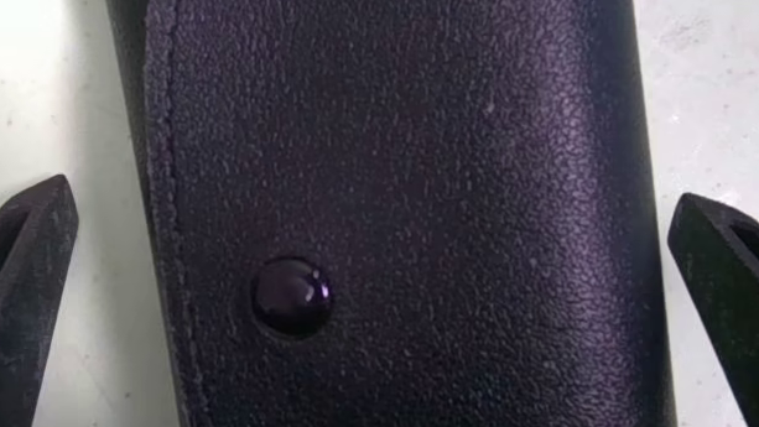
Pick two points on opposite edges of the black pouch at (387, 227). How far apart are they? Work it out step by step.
True span: about 5.6 cm
Endpoints: (155, 254), (653, 197)
Span in pixels = sqrt((653 - 155)^2 + (254 - 197)^2) = 501 px
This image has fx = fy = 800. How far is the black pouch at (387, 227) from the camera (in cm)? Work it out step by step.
Distance = focal length * true span / span in pixels = 800 * 5.6 / 501 = 8.9 cm
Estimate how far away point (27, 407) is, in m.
0.097
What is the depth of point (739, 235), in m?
0.106
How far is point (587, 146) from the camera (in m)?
0.084
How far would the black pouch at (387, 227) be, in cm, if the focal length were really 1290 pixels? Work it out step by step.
Distance = focal length * true span / span in pixels = 1290 * 5.6 / 501 = 14.4 cm
